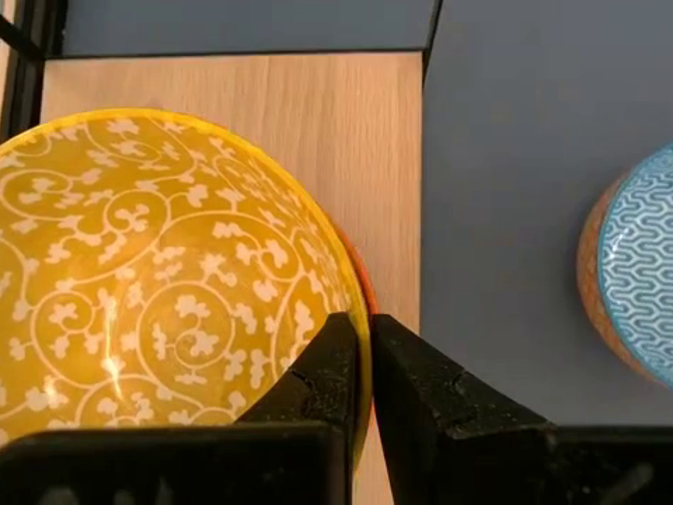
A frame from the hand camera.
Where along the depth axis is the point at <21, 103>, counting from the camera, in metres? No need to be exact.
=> Maybe 0.27 metres.
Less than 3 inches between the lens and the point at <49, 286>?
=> No
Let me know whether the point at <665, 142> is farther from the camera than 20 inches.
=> No
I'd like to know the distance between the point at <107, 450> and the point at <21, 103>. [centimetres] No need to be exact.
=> Around 31 centimetres.
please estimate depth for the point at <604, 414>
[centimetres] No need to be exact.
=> Approximately 25 centimetres.
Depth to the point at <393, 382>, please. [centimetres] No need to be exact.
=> I'd say 8 centimetres.
